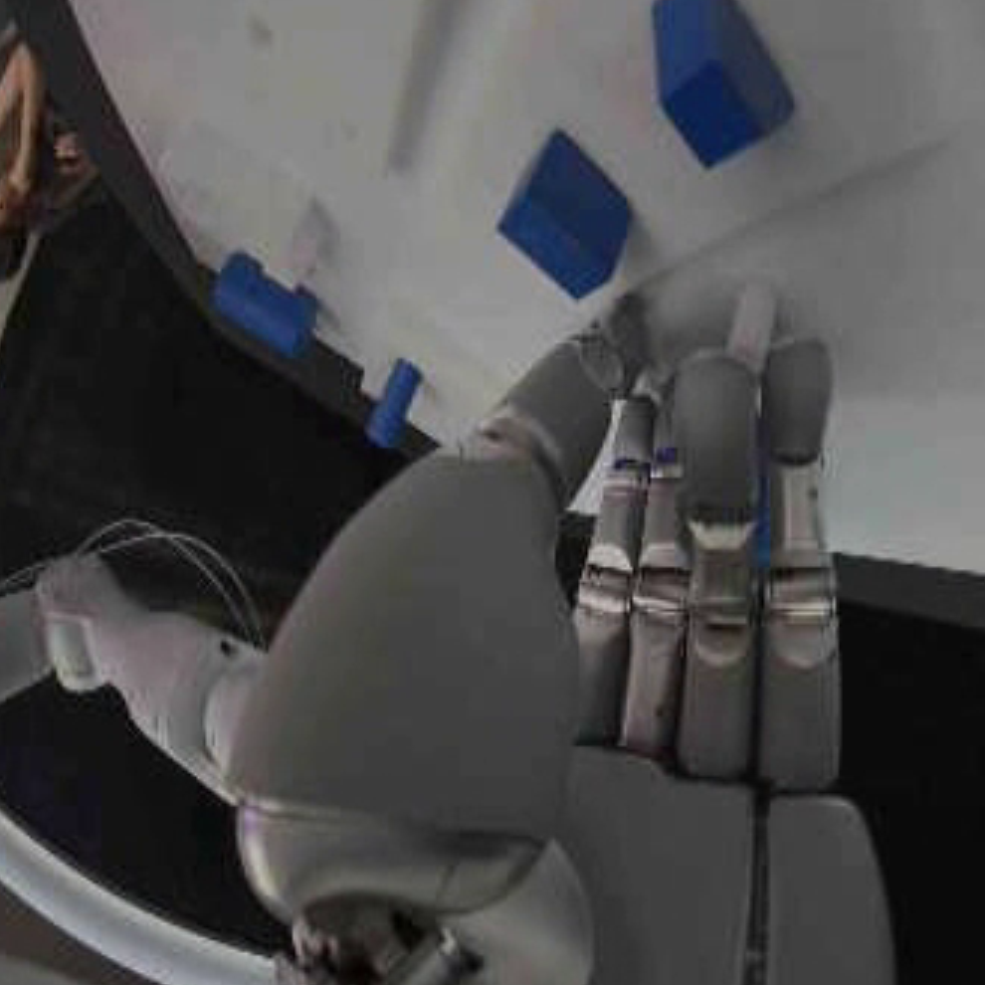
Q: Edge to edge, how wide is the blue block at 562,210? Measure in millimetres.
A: Probably around 20 millimetres.
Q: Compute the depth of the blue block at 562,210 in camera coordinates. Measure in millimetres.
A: I'd estimate 63 millimetres.
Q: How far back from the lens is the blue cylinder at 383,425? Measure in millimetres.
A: Maybe 192 millimetres.
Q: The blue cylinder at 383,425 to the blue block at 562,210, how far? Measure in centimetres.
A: That's roughly 15.2 centimetres.
